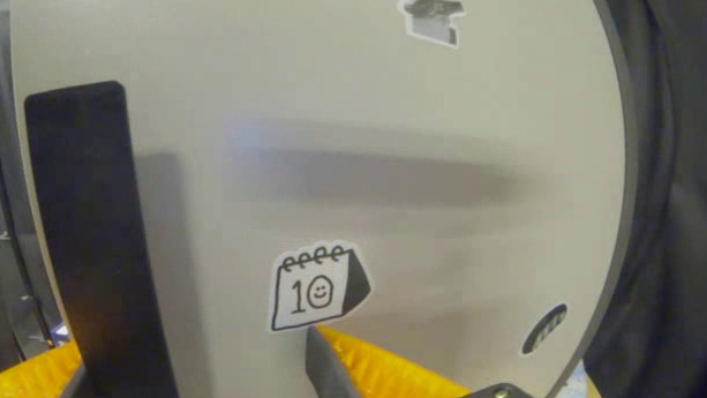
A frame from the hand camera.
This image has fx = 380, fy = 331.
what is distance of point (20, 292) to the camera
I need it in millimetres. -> 566 millimetres
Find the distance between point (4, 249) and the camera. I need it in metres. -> 0.540 metres
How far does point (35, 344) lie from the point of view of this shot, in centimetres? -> 58.8 centimetres
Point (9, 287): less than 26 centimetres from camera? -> nope
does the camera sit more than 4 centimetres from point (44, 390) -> yep
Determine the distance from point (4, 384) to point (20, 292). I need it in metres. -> 0.808 metres
